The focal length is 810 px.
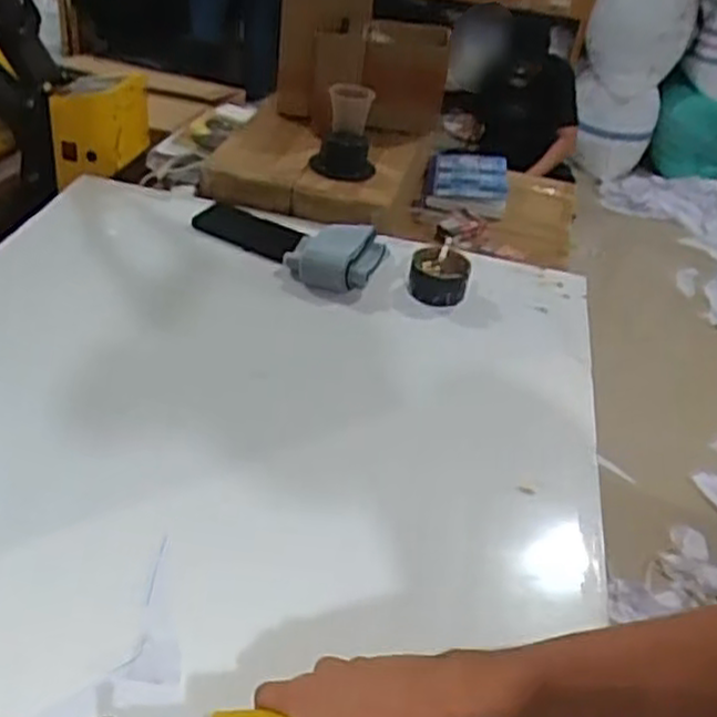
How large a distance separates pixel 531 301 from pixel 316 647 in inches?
23.90

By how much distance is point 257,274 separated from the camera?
1101 millimetres

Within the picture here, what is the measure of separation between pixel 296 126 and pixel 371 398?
0.760 metres

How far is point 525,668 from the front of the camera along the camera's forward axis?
0.457 m

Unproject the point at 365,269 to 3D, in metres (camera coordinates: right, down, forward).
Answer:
(0.009, -0.118, 1.080)

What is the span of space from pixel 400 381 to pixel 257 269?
25.9 cm

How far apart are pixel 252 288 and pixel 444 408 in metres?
0.303

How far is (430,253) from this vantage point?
1.087 meters

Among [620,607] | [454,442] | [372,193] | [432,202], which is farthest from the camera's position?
[620,607]

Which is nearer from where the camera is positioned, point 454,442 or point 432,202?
point 454,442

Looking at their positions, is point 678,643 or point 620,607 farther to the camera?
point 620,607

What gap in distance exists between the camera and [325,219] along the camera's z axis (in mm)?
1209

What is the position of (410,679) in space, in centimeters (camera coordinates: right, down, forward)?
(3.1, 18.9, 47.7)

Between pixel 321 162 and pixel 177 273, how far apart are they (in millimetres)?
285

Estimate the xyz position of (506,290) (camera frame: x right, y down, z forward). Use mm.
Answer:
(203, -93, 1123)

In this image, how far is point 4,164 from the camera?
1403mm

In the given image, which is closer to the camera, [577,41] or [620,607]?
[620,607]

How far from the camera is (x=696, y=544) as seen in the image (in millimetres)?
1865

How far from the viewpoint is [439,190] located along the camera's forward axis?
4.830 ft

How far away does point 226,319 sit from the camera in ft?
3.496

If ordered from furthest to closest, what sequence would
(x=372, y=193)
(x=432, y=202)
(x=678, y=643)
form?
1. (x=432, y=202)
2. (x=372, y=193)
3. (x=678, y=643)

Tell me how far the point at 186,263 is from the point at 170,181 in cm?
44.6

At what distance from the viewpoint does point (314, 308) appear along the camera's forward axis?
1.049m
